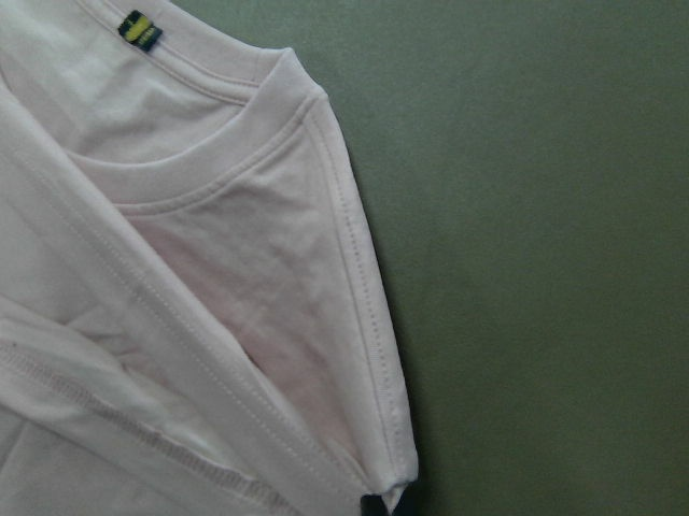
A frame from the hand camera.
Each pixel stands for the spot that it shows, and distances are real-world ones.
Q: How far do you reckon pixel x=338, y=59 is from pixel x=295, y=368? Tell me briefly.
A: I get 4.8 inches.
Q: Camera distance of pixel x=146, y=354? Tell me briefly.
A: Maybe 7.8 inches.
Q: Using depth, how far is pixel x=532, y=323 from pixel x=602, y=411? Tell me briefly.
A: Roughly 1.5 inches.
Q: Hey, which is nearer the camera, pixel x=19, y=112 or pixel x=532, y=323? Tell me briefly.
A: The nearer one is pixel x=532, y=323.
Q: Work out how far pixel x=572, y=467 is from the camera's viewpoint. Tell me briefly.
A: The depth is 6.9 inches.
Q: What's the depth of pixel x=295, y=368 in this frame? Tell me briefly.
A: Looks like 7.6 inches.
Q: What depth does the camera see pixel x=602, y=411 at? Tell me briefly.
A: Roughly 6.9 inches.
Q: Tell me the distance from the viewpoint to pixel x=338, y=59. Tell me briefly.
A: I'd say 7.8 inches.
